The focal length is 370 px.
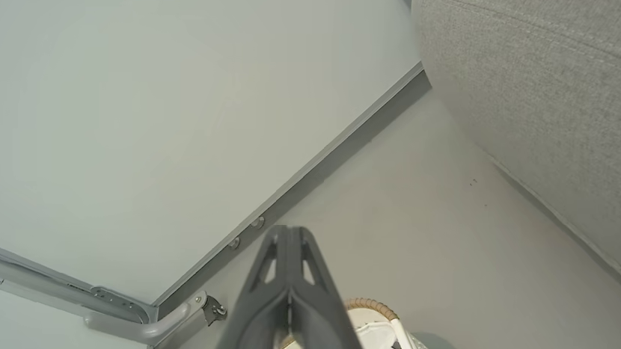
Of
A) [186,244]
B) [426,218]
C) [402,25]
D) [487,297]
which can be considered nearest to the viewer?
[487,297]

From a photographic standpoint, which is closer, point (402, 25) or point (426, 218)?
point (426, 218)

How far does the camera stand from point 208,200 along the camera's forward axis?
0.803m

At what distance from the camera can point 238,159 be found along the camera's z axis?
76.4 cm

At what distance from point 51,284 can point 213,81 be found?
24.31 inches

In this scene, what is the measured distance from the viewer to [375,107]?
30.49 inches

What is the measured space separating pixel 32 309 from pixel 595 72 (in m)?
0.922

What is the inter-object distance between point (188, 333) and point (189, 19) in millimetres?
732

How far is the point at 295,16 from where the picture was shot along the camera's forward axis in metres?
0.643

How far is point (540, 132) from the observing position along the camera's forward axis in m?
0.277

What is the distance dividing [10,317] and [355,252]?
0.682 metres

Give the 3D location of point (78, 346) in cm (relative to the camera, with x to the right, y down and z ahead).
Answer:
(-48.9, 36.4, 69.9)

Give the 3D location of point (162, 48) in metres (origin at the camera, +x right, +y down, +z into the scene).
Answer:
(-0.251, -0.213, 0.619)

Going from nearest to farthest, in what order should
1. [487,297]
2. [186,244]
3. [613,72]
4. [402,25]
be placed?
[613,72] → [487,297] → [402,25] → [186,244]

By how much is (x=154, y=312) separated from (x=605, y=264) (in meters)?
0.958

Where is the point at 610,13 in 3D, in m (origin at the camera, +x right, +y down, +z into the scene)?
(0.162, -0.087, 0.215)

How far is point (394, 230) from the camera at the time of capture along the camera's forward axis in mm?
654

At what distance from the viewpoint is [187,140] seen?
2.345ft

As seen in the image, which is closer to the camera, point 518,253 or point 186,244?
point 518,253

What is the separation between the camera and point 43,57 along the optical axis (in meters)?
0.576

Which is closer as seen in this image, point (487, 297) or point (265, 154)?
point (487, 297)

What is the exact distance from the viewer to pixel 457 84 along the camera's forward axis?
0.372 meters

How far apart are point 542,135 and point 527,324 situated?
0.284 m
